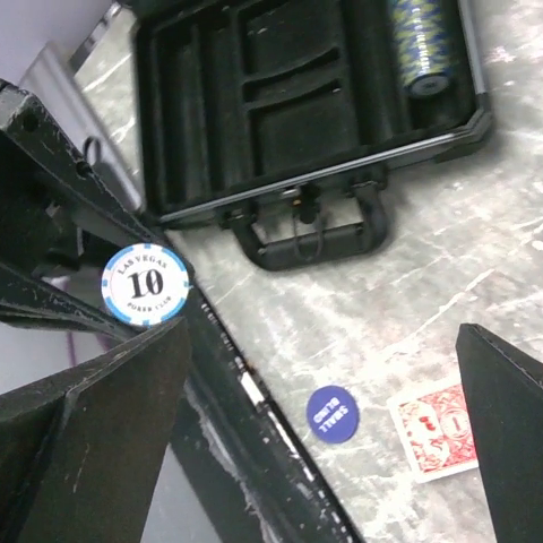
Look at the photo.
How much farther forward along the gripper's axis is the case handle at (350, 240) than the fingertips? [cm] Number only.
19.5

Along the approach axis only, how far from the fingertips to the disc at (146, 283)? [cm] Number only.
6.6

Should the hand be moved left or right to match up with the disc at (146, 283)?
left

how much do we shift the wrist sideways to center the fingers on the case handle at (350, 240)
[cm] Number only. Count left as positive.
-1.3

